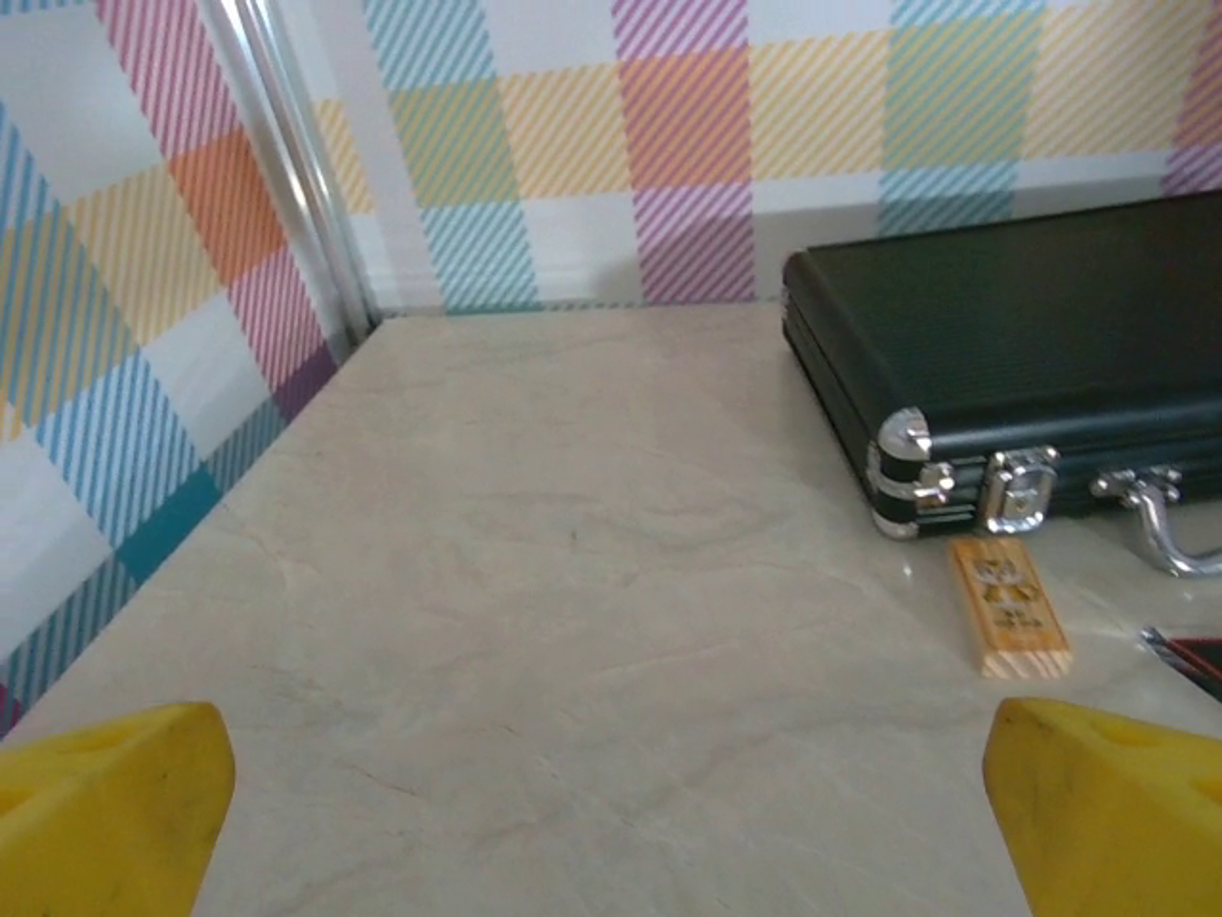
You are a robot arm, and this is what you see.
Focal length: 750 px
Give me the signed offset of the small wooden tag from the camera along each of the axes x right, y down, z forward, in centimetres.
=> (15.4, 5.6, 28.1)
